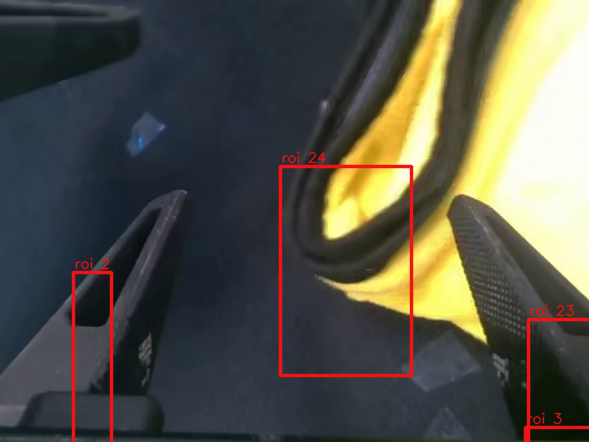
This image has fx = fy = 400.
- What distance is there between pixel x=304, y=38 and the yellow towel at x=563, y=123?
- They're about 12.8cm apart.
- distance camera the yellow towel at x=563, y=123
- That's 16.6cm.
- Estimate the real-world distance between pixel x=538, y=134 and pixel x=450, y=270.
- Close to 6.8cm.
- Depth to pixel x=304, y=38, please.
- It's roughly 21.1cm from the lens.
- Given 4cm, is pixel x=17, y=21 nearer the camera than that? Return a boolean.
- False
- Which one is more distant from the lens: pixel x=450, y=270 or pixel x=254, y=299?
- Looks like pixel x=254, y=299.
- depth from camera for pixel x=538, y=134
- 16.8cm, roughly.
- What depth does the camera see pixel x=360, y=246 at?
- It's about 17.1cm away.
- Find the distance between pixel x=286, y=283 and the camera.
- It's roughly 20.3cm from the lens.
